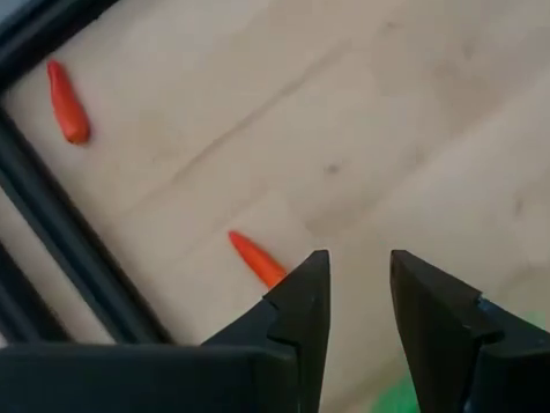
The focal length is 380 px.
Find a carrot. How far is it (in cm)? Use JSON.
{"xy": [71, 113], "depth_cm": 23.7}
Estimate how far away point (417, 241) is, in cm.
23.4
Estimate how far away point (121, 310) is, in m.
0.225
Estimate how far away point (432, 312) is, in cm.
7.4
